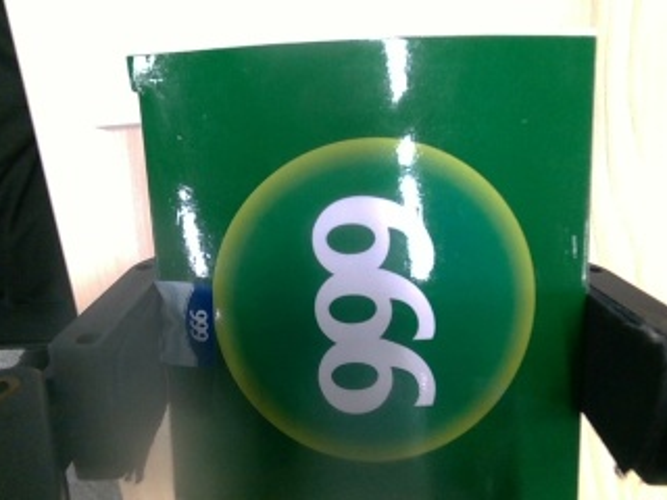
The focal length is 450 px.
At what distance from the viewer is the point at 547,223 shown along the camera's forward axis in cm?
7.7

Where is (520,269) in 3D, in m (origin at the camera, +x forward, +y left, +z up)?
(0.078, -0.032, -0.003)

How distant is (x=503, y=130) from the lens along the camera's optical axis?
0.241 feet

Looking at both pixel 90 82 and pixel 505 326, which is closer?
pixel 505 326

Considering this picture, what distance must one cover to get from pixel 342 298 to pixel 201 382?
0.102 ft

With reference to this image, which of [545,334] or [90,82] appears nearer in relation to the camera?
[545,334]

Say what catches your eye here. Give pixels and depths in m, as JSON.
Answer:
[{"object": "box", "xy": [369, 157], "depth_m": 0.073}]

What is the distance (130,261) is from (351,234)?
10.11 inches

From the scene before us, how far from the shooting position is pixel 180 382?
0.083m

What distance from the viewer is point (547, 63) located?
0.072m

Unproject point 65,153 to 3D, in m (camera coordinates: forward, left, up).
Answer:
(0.278, 0.168, 0.061)

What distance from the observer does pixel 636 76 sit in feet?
0.903

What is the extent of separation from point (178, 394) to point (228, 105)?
0.053 m

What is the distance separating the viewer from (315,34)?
0.874 feet

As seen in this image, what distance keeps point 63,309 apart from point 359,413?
41.4 centimetres

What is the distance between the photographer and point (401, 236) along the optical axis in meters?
0.075

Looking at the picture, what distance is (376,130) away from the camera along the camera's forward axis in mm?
73
